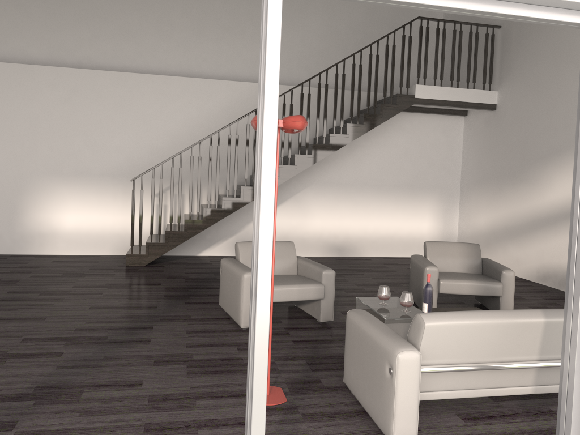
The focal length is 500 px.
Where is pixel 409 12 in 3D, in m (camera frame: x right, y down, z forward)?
(2.44, -3.78, 10.21)

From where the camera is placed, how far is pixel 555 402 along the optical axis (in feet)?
10.9

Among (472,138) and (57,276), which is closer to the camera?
(57,276)

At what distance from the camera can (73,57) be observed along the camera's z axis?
8.93 metres

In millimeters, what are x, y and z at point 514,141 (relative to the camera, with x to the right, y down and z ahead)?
(3585, -908, 8033)

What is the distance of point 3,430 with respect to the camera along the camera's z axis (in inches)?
105

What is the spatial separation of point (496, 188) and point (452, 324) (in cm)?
640

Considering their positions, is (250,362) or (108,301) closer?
(250,362)

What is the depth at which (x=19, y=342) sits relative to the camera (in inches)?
158

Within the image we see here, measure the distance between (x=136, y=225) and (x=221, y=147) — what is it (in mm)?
1917

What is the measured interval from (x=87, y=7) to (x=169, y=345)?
23.5ft

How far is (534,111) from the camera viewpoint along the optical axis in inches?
298

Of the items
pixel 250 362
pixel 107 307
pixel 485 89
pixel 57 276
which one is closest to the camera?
pixel 250 362

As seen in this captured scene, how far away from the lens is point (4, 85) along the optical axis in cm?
781

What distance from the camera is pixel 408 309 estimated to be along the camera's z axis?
4.18m

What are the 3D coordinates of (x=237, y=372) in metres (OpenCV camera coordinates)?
(-0.38, 1.25, 3.58)

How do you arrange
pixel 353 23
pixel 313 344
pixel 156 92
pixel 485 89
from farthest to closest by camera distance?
1. pixel 353 23
2. pixel 485 89
3. pixel 156 92
4. pixel 313 344

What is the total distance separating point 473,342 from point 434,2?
5.82 feet

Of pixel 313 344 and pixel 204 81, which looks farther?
pixel 204 81

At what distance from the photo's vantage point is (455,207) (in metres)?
9.54

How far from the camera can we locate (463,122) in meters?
9.48

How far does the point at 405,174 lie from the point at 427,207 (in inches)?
30.2

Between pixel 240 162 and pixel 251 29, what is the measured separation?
9.10 feet
